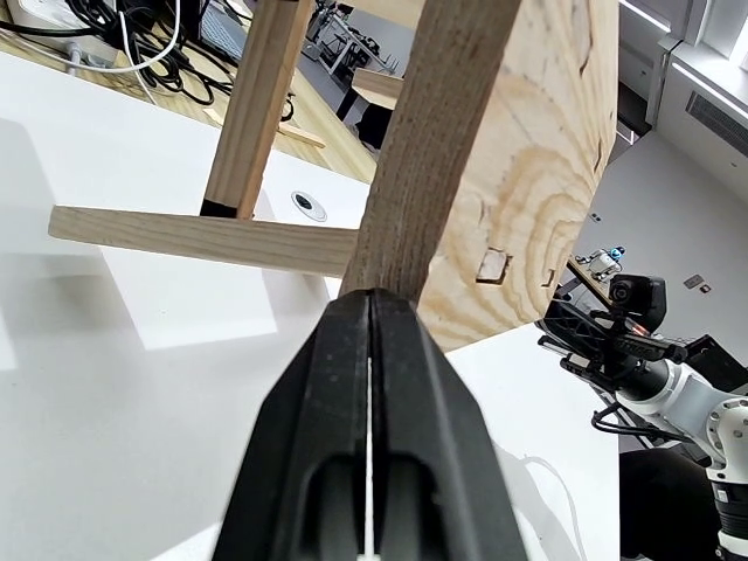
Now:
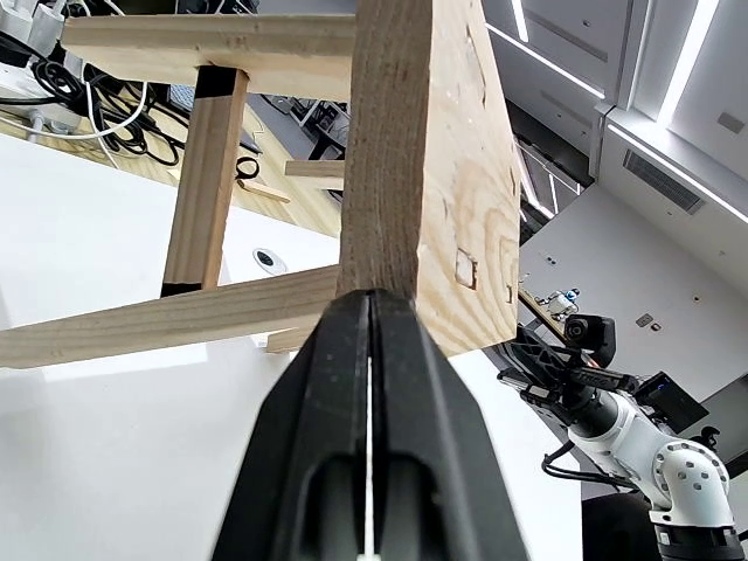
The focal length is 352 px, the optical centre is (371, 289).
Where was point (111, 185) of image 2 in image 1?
[151, 121]
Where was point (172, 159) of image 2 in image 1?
[207, 98]
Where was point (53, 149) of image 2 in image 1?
[92, 83]
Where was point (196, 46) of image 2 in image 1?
out of view
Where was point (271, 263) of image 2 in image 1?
[310, 207]
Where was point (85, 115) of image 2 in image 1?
[121, 47]
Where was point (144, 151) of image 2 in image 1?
[179, 88]
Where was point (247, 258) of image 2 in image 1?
[286, 202]
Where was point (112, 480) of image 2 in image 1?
[175, 403]
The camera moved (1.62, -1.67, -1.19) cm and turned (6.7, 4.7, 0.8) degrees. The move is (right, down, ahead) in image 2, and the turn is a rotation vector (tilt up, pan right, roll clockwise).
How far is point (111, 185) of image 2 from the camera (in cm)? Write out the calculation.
Match in image 1: (151, 121)
Lens distortion: small
Without the rotation = (151, 121) rotated by (-6.7, -4.7, -0.8) degrees = (119, 165)
Parallax in y = 165 - 185 = -20 px
Pixels from centre = 165 - 289 = -124 px
Depth = (focal length * move down - pixels from centre * move ahead) / parallax = (352 * (-1.67) - (-124) * (-1.19)) / (-20) = (-587.84 - 147.56) / (-20) = -735.4 / (-20) = 36.8 cm
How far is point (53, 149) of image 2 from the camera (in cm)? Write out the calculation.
Match in image 1: (92, 83)
Lens distortion: small
Without the rotation = (92, 83) rotated by (-6.7, -4.7, -0.8) degrees = (58, 127)
Parallax in y = 127 - 149 = -22 px
Pixels from centre = 127 - 289 = -162 px
Depth = (focal length * move down - pixels from centre * move ahead) / parallax = (352 * (-1.67) - (-162) * (-1.19)) / (-22) = (-587.84 - 192.78) / (-22) = -780.62 / (-22) = 35.5 cm
